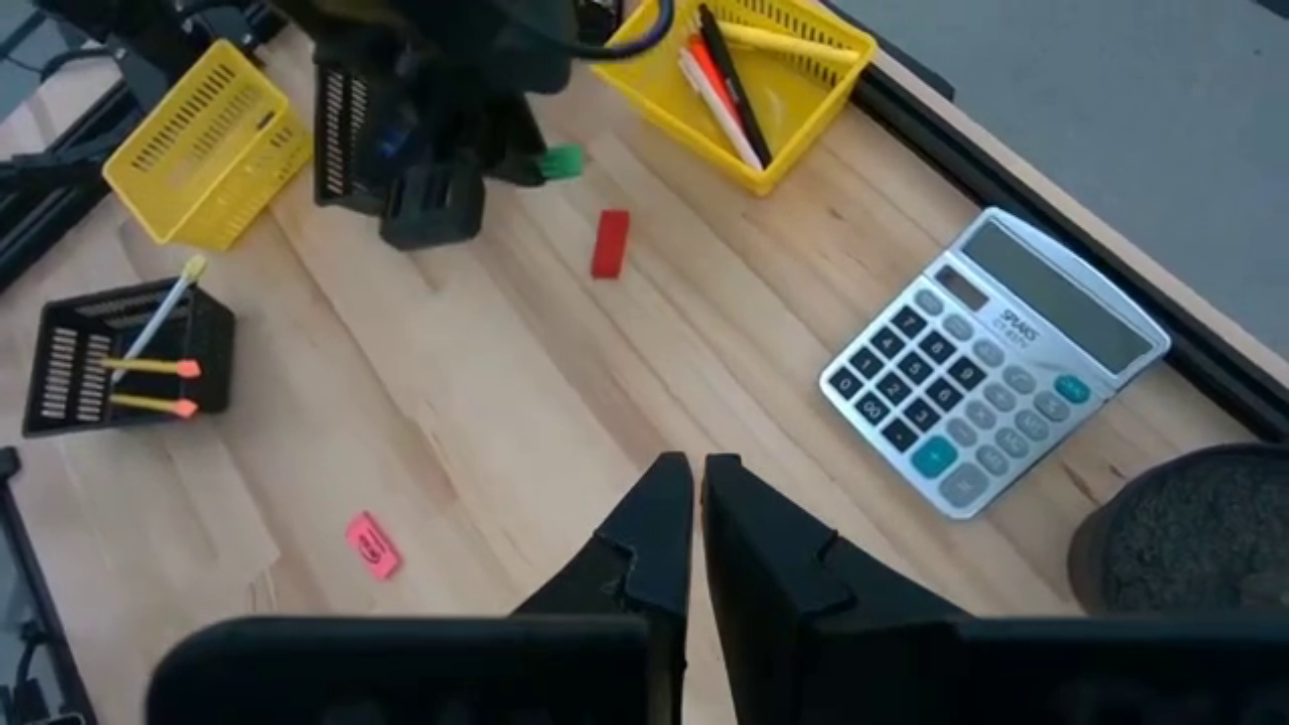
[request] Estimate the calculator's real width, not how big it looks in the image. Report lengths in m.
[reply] 0.150 m
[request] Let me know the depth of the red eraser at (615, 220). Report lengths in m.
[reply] 0.471 m
